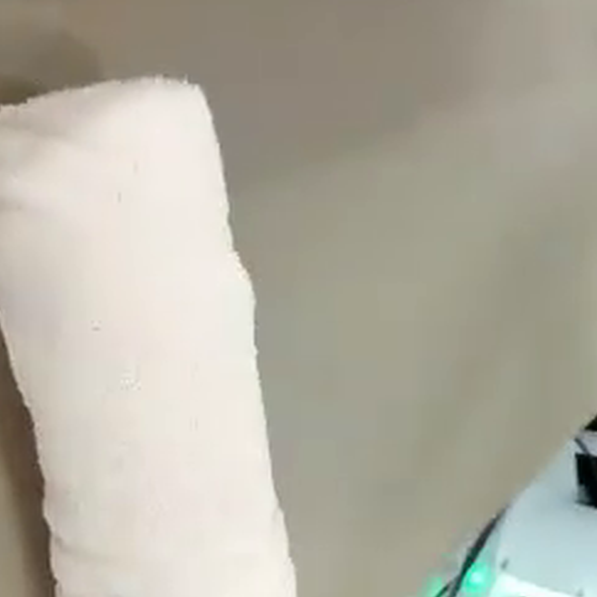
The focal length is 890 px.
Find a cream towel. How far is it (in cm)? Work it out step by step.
Location: (149, 428)
Endpoints: (39, 452), (261, 398)
Apparent size = √((261 − 39)² + (452 − 398)²) = 228 px
Real size ≈ 6.6 cm
Depth = focal length × real size ÷ apparent size = 890 × 6.6 ÷ 228 = 25.8 cm
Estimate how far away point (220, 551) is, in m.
0.256
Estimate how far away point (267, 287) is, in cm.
35.5
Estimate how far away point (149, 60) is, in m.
0.302
